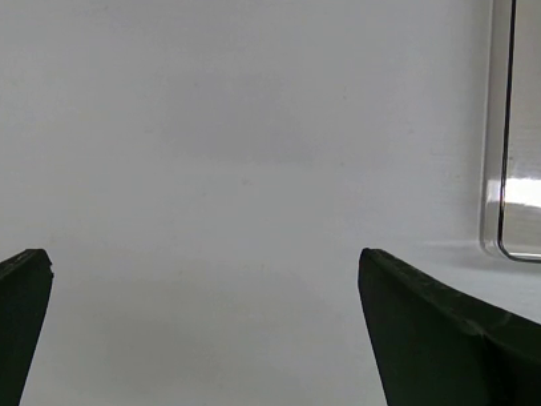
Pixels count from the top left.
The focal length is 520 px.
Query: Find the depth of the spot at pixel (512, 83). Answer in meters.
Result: 0.307 meters
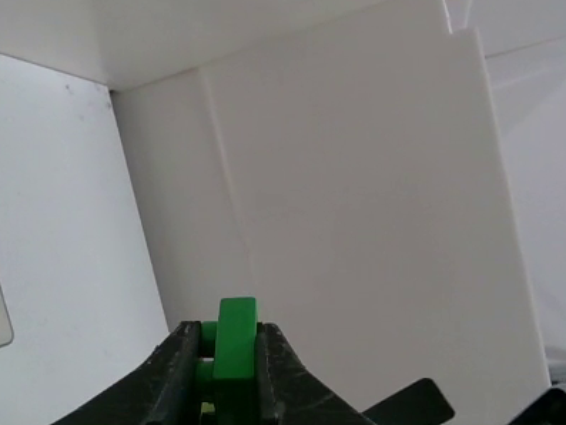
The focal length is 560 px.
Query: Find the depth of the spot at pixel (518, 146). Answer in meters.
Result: 1.588 meters
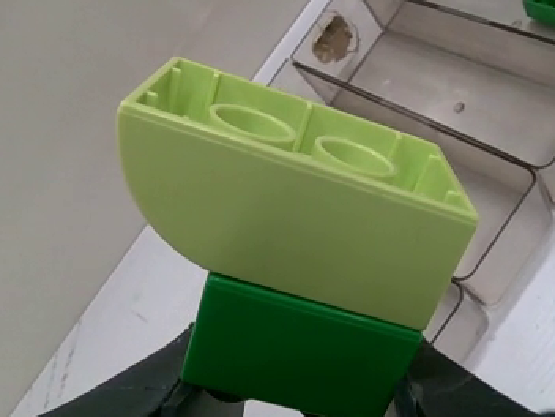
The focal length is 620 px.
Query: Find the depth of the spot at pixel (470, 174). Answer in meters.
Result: 0.432 meters
